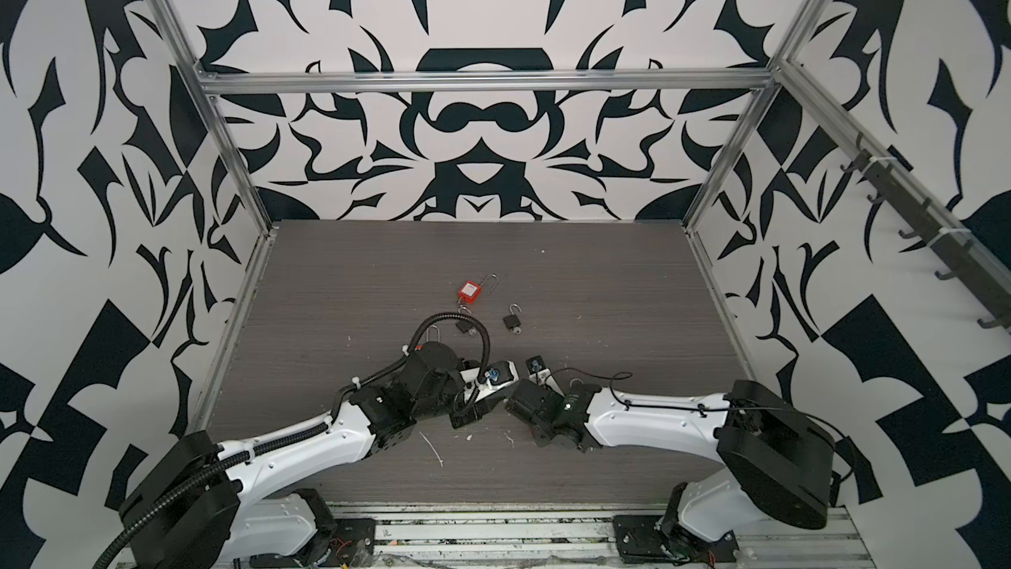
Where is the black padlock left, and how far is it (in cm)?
(466, 324), 103.3 cm
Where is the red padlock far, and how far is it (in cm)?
(468, 292), 107.7 cm
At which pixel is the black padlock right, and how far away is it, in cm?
(512, 321), 104.4 cm
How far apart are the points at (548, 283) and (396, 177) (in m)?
0.48
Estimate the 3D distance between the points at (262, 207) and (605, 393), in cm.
102.7
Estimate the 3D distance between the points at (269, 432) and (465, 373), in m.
0.31
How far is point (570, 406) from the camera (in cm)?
63.9
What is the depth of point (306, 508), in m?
0.65
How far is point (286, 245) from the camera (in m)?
1.24
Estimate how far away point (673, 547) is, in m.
0.67
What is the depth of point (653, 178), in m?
1.18
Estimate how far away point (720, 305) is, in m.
1.13
